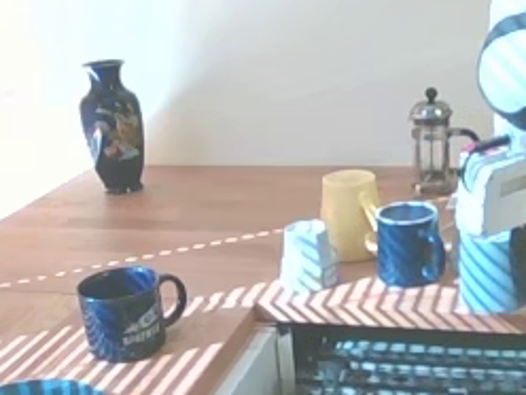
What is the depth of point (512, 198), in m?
0.868
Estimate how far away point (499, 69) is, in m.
0.719
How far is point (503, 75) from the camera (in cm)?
71.7
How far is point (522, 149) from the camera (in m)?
0.854
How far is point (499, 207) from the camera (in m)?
0.861
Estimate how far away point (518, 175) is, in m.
0.868
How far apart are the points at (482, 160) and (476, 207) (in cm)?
4.7
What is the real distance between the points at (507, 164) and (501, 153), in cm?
1.7
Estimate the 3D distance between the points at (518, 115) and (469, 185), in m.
0.133
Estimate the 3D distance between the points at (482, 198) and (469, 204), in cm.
1.6
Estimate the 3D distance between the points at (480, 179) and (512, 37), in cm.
16.7
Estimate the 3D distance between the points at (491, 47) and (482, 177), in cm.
14.8
